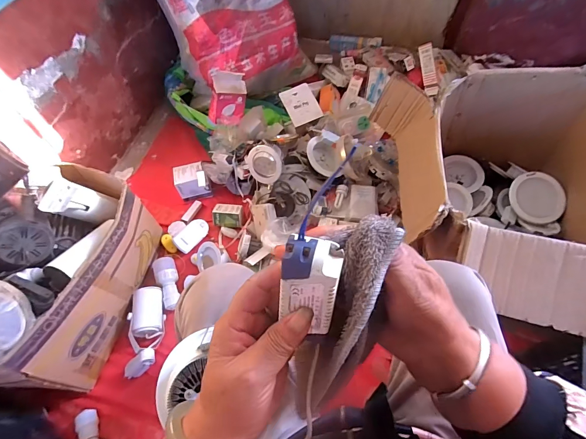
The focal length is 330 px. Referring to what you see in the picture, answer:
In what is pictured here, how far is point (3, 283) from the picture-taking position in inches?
21.98

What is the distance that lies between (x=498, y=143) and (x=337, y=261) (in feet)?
3.256

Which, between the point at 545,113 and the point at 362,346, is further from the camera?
the point at 545,113

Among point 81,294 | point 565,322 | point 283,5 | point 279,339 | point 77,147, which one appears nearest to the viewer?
point 279,339

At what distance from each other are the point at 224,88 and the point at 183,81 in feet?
1.118

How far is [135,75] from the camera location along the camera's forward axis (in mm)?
1163

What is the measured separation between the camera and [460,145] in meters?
1.004

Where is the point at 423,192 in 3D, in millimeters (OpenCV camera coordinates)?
(298, -61, 746)

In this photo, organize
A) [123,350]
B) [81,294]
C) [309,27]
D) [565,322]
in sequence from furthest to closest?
1. [309,27]
2. [123,350]
3. [81,294]
4. [565,322]

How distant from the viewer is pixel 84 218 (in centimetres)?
76.3

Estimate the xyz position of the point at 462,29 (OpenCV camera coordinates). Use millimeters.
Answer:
(683, -769, 1326)

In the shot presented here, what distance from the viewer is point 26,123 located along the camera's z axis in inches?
32.38

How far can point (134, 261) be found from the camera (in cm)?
82.7

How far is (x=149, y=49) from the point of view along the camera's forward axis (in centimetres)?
119.3

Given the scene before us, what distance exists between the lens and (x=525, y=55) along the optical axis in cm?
131.5

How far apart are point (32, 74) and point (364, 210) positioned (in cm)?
91.4

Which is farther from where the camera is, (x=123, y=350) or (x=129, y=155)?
(x=129, y=155)

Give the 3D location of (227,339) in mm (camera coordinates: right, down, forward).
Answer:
(-45, 83, 226)

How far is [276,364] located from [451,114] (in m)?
0.915

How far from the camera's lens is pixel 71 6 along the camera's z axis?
2.867 feet

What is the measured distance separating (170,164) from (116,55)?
1.233ft

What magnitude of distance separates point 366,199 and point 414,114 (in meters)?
0.259

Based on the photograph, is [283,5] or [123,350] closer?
[123,350]
